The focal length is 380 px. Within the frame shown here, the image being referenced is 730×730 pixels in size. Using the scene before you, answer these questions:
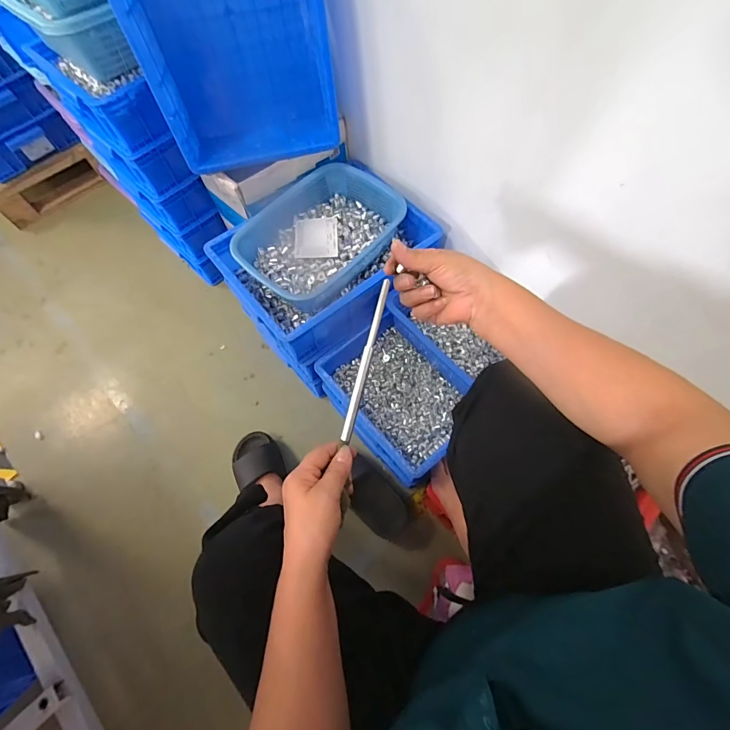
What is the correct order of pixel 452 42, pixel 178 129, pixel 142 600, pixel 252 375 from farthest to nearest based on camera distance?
pixel 252 375 → pixel 142 600 → pixel 178 129 → pixel 452 42

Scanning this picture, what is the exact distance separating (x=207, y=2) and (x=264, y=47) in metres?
0.105

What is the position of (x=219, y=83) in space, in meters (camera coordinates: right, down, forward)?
(-0.280, -0.543, 0.741)

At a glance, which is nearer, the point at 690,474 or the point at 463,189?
the point at 690,474

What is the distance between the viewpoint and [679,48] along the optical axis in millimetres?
424

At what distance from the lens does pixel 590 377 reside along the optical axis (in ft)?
1.119

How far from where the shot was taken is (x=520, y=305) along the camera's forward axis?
0.383 meters

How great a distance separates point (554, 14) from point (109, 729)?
1.325 m

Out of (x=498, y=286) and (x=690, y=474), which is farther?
(x=498, y=286)

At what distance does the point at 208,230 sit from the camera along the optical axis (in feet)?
3.283

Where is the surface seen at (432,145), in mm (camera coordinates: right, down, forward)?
(129, -421, 735)

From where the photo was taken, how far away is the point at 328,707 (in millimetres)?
324

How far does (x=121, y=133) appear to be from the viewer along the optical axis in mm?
745

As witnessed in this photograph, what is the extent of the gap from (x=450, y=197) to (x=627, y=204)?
332 mm

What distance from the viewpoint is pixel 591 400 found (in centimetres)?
34.9

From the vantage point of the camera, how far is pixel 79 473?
916 millimetres

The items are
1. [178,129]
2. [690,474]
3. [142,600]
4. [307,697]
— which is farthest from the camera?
[142,600]

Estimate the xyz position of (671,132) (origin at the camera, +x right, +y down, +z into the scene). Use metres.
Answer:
(0.372, -0.282, 0.465)

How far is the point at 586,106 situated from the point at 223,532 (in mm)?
709

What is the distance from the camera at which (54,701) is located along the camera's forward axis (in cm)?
60.8

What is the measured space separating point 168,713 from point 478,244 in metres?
1.076

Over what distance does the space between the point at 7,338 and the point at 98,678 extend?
914mm

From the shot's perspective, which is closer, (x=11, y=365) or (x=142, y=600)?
(x=142, y=600)
